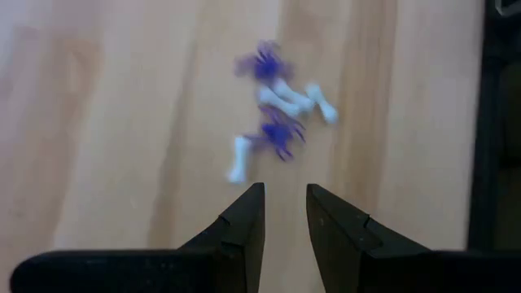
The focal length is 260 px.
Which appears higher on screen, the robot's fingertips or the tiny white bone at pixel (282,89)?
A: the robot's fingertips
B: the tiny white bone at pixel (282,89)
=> B
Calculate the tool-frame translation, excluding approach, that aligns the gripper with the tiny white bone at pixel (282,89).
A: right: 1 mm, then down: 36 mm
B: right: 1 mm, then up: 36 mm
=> B
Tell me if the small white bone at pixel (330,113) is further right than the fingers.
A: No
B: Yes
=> B
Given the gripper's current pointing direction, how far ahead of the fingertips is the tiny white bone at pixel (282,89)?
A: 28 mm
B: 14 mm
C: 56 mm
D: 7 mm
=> C
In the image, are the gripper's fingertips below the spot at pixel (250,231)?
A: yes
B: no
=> B
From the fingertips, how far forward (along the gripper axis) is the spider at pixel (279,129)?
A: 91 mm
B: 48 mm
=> B
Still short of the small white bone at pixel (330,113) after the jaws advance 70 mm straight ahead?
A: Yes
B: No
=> B
